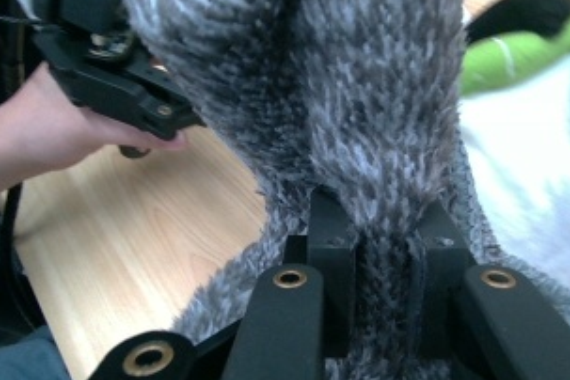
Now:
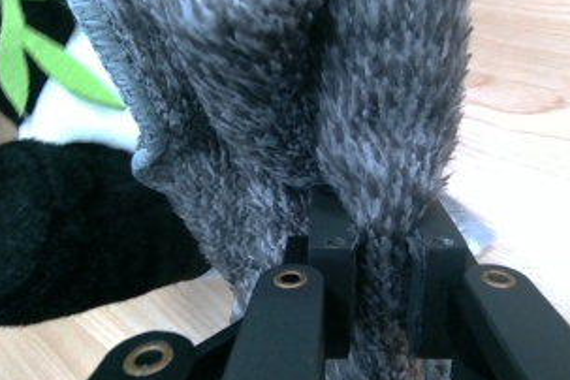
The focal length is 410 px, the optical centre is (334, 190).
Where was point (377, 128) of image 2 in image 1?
moved
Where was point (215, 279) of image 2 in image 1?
hidden
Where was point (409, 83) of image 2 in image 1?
moved
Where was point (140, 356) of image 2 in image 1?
on the gripper
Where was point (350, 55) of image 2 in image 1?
moved
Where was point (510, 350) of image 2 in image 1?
on the gripper
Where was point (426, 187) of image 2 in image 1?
moved
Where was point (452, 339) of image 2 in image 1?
on the gripper
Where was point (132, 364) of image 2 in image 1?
on the gripper
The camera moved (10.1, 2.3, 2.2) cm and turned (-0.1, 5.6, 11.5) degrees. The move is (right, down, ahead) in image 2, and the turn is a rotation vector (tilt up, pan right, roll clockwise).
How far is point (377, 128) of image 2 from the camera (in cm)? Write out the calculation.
In image 1: it moved, so can't triangulate
Depth by eye ≈ 8.0 cm
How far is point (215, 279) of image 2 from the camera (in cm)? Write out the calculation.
In image 1: hidden, so can't triangulate
Depth by eye ≈ 20.6 cm
